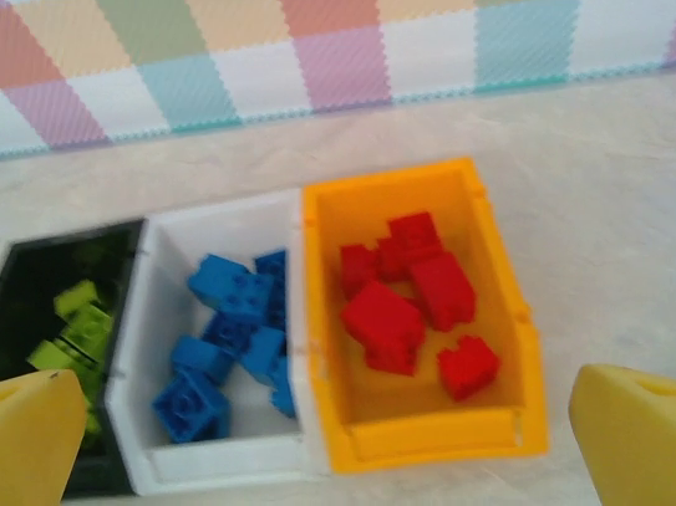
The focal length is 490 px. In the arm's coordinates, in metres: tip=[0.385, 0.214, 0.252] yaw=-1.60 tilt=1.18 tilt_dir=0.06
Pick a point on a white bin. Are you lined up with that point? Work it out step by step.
White bin: at (212, 463)
Going straight down, the gripper lands: below the picture
Gap right in the picture ≈ -0.111 m
Gap up in the picture ≈ 0.039 m
Picture right, in the arm's axes = (cos(yaw), sin(yaw)) = (cos(-1.60), sin(-1.60)) = (-0.029, -1.000)
Picture up, in the arm's axes = (-sin(yaw), cos(yaw)) = (1.000, -0.029)
Move = gap right × picture right + gap up × picture up = -0.111 × (-0.029, -1.000) + 0.039 × (1.000, -0.029) = (0.042, 0.110) m
New position = tip + move = (0.385, 0.214) + (0.042, 0.110) = (0.427, 0.324) m
Distance to move = √(0.042² + 0.110²) = 0.118 m
Lined up (within 0.02 m)? 0.118 ≥ 0.02, so no
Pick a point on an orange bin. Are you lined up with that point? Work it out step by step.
Orange bin: at (423, 438)
Going straight down, the gripper lands: below the picture
Gap right in the picture ≈ 0.012 m
Gap up in the picture ≈ 0.045 m
Picture right, in the arm's axes = (cos(yaw), sin(yaw)) = (cos(-1.60), sin(-1.60)) = (-0.029, -1.000)
Picture up, in the arm's axes = (-sin(yaw), cos(yaw)) = (1.000, -0.029)
Move = gap right × picture right + gap up × picture up = 0.012 × (-0.029, -1.000) + 0.045 × (1.000, -0.029) = (0.045, -0.013) m
New position = tip + move = (0.385, 0.214) + (0.045, -0.013) = (0.430, 0.201) m
Distance to move = √(0.045² + (-0.013)²) = 0.047 m
Lined up (within 0.02 m)? 0.047 ≥ 0.02, so no
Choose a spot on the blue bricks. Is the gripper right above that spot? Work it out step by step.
Blue bricks: at (224, 332)
Going straight down, the gripper lands: below the picture
Gap right in the picture ≈ -0.121 m
Gap up in the picture ≈ 0.132 m
Picture right, in the arm's axes = (cos(yaw), sin(yaw)) = (cos(-1.60), sin(-1.60)) = (-0.029, -1.000)
Picture up, in the arm's axes = (-sin(yaw), cos(yaw)) = (1.000, -0.029)
Move = gap right × picture right + gap up × picture up = -0.121 × (-0.029, -1.000) + 0.132 × (1.000, -0.029) = (0.136, 0.117) m
New position = tip + move = (0.385, 0.214) + (0.136, 0.117) = (0.521, 0.331) m
Distance to move = √(0.136² + 0.117²) = 0.179 m
Lined up (within 0.02 m)? 0.179 ≥ 0.02, so no
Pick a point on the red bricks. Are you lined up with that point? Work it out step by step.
Red bricks: at (401, 303)
Going straight down, the gripper lands: below the picture
Gap right in the picture ≈ 0.010 m
Gap up in the picture ≈ 0.119 m
Picture right, in the arm's axes = (cos(yaw), sin(yaw)) = (cos(-1.60), sin(-1.60)) = (-0.029, -1.000)
Picture up, in the arm's axes = (-sin(yaw), cos(yaw)) = (1.000, -0.029)
Move = gap right × picture right + gap up × picture up = 0.010 × (-0.029, -1.000) + 0.119 × (1.000, -0.029) = (0.119, -0.013) m
New position = tip + move = (0.385, 0.214) + (0.119, -0.013) = (0.504, 0.201) m
Distance to move = √(0.119² + (-0.013)²) = 0.120 m
Lined up (within 0.02 m)? 0.120 ≥ 0.02, so no
